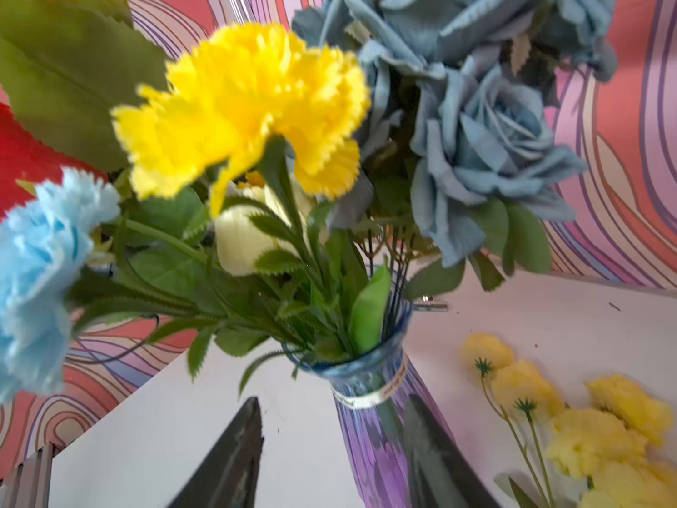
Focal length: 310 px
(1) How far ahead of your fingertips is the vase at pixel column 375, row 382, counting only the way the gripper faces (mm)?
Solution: About 82 mm.
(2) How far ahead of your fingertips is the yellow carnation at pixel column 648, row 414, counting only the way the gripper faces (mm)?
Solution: About 114 mm.
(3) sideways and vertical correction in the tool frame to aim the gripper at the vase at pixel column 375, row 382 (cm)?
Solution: 2.5 cm to the right, then 8.7 cm down.
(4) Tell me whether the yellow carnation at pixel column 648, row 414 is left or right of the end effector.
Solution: Right.
